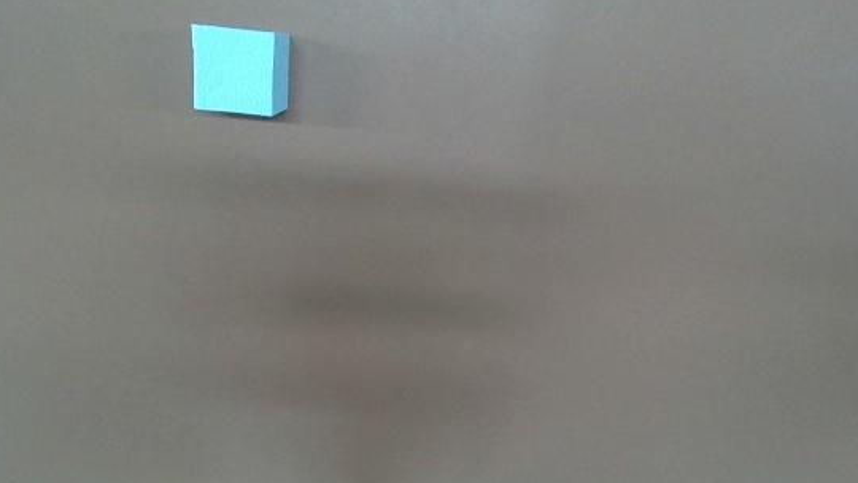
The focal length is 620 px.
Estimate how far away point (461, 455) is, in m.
0.654
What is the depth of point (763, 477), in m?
0.670
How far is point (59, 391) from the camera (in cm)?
62.0
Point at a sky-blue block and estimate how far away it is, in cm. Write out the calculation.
Location: (240, 70)
Edge pixels: (193, 66), (289, 77)
Apparent span = sqrt((289 - 193)^2 + (77 - 66)^2) = 97 px
Real span ≈ 7.2 cm
Depth = focal length * real span / apparent span = 620 * 7.2 / 97 = 46.0 cm
